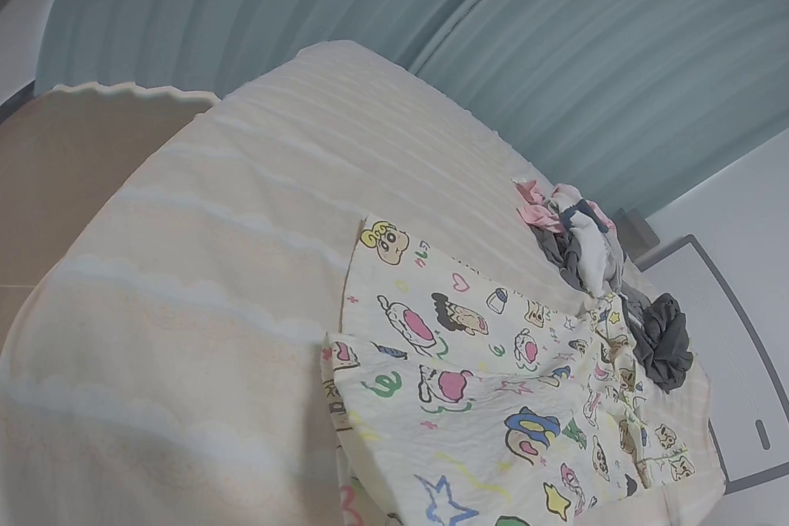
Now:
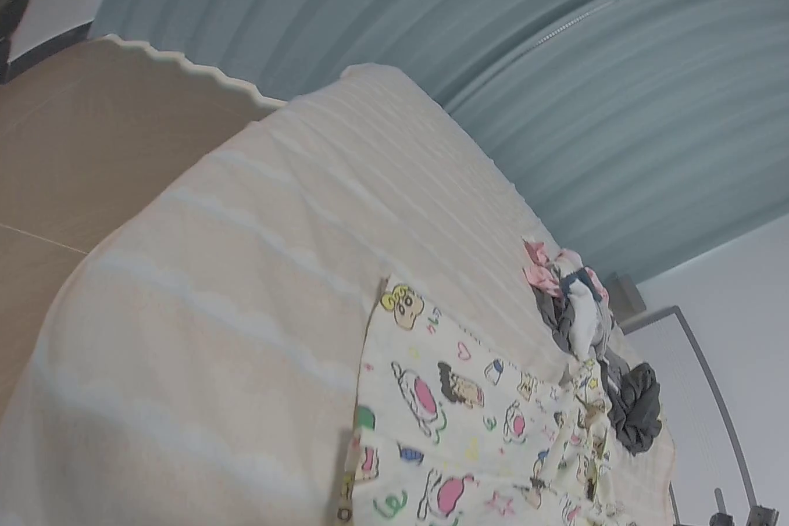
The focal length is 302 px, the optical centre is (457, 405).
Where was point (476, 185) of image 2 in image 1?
[452, 134]
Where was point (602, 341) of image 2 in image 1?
[615, 275]
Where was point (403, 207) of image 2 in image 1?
[366, 160]
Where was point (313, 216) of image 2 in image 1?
[263, 181]
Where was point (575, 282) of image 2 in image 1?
[576, 214]
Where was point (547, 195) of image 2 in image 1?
[534, 138]
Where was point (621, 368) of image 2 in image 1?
[641, 302]
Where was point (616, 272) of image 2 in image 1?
[622, 209]
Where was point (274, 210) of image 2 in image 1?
[220, 184]
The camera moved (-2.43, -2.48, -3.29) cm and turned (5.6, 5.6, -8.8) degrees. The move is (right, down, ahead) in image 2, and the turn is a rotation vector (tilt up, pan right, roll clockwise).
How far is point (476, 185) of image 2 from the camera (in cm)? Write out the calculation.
In image 1: (452, 134)
Lens distortion: too large to triangulate
Estimated depth ~ 64.1 cm
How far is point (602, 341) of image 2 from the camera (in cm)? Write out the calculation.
In image 1: (615, 275)
Lens distortion: too large to triangulate
Estimated depth ~ 73.6 cm
